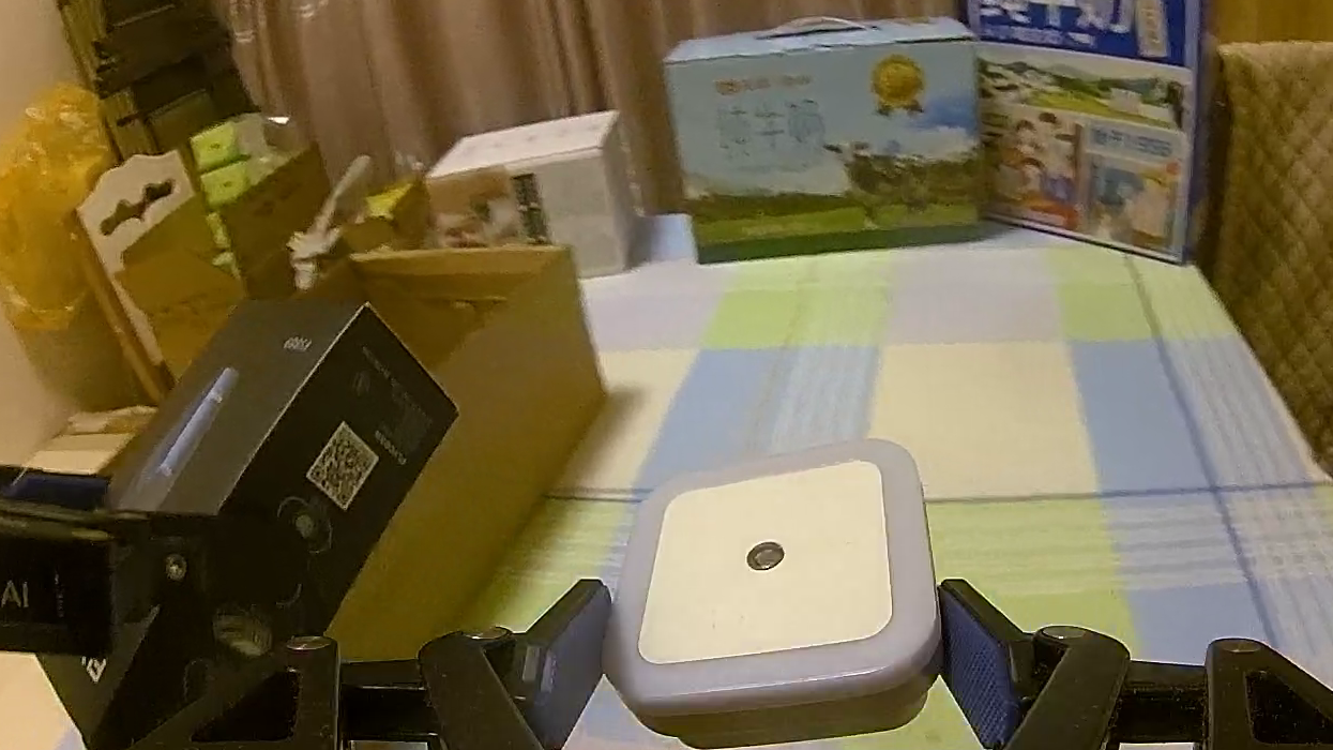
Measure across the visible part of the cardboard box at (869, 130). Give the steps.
Real size ≈ 27.1 cm
Endpoints: (678, 147), (977, 121)
Size in pixels = √((977 - 678)² + (147 - 121)²) = 300 px
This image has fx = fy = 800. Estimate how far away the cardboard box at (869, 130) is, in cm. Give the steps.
Depth = focal length · real size / size in pixels = 800 · 27.1 / 300 = 72.3 cm
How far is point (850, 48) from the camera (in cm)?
64.2
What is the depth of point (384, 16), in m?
1.532
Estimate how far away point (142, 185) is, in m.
1.222
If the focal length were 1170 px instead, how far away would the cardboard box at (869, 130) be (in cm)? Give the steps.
Depth = focal length · real size / size in pixels = 1170 · 27.1 / 300 = 105.7 cm
